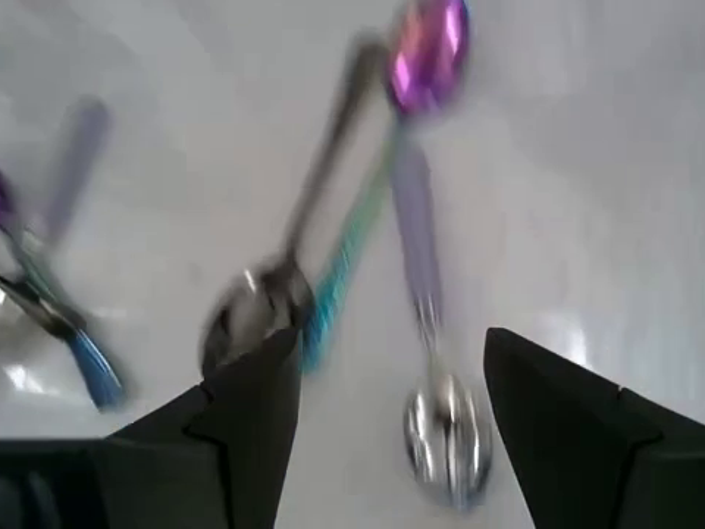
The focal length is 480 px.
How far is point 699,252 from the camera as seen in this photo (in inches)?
7.91

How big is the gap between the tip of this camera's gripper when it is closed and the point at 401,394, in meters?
0.108

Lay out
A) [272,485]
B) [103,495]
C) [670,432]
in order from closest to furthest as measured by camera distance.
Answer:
[103,495] → [670,432] → [272,485]

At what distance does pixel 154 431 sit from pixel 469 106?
22.9 centimetres

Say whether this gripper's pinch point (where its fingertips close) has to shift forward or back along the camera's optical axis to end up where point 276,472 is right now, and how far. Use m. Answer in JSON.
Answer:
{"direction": "back", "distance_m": 0.025}

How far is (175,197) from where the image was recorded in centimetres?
26.9

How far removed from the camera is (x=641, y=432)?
0.063 metres

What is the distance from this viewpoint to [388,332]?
0.219m

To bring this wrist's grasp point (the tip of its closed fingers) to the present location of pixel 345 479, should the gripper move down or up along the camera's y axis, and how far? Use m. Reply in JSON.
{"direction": "down", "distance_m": 0.073}

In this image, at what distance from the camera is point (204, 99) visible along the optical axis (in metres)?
0.287

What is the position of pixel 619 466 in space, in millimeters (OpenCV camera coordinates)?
(35, 27, 63)

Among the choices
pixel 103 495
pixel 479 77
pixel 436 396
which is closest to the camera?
pixel 103 495

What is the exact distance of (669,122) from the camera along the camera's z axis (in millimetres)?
221

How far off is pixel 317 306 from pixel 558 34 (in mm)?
187

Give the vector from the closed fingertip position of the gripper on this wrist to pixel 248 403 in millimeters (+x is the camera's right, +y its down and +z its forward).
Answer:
(-26, 1, -39)

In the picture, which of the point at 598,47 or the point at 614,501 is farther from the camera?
the point at 598,47

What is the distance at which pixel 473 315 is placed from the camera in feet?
0.699

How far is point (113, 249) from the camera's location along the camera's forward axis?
26.7 centimetres

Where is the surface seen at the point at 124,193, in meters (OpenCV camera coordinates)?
(-0.133, -0.042, 0.278)

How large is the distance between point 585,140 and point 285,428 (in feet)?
0.673

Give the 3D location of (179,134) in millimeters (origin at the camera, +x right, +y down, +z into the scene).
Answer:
(-102, -77, 283)

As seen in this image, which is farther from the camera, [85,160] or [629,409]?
[85,160]

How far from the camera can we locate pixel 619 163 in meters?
0.220

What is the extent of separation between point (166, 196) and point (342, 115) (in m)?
0.109

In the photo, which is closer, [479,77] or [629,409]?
[629,409]

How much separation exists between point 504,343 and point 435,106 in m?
0.175

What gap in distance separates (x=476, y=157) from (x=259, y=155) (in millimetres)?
117
